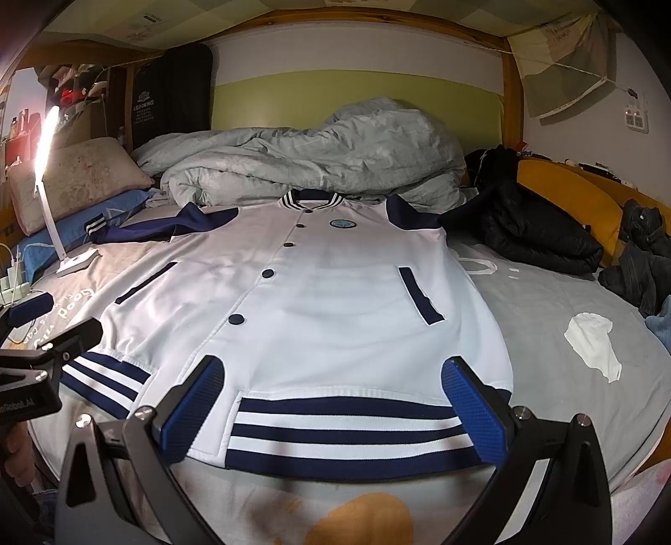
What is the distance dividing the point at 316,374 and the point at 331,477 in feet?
0.288

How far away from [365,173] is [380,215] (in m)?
0.154

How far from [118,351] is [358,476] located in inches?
10.71

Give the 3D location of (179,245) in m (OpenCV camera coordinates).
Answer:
(-0.329, -0.080, 0.476)

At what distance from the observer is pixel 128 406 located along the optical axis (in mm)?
157

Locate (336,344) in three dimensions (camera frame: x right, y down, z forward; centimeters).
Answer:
(0.3, 5.7, 23.4)

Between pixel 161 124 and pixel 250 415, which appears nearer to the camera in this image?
pixel 250 415

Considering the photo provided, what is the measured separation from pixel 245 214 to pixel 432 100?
3.177 feet

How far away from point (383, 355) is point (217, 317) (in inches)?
7.49

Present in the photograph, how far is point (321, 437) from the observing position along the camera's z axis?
15.2 centimetres

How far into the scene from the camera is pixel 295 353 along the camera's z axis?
22.6 centimetres

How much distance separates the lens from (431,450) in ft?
0.448

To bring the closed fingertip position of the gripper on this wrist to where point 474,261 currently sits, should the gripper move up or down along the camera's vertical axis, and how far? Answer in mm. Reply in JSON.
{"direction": "up", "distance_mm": 73}

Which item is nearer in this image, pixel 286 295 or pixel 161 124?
pixel 286 295

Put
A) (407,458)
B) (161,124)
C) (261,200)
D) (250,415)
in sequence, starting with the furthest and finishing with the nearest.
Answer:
(161,124) > (261,200) > (250,415) > (407,458)

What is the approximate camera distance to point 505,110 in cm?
84.4

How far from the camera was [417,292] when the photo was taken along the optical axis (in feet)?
1.028

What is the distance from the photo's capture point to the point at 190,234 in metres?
0.526

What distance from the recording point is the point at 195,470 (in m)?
0.128

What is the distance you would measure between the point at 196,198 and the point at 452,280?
2.670ft

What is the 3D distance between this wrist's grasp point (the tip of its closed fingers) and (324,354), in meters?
0.099

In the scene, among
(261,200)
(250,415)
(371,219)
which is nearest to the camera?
(250,415)

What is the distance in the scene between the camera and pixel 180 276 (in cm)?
36.2

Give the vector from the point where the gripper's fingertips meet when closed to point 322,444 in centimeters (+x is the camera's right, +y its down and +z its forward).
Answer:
(-0.8, 7.1, 1.8)

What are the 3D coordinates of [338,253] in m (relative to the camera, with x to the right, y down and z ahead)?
(0.009, -0.051, 0.435)

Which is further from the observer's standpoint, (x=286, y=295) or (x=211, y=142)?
(x=211, y=142)

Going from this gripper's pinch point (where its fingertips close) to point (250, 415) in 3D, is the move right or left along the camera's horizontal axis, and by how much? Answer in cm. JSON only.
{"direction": "left", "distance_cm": 6.2}
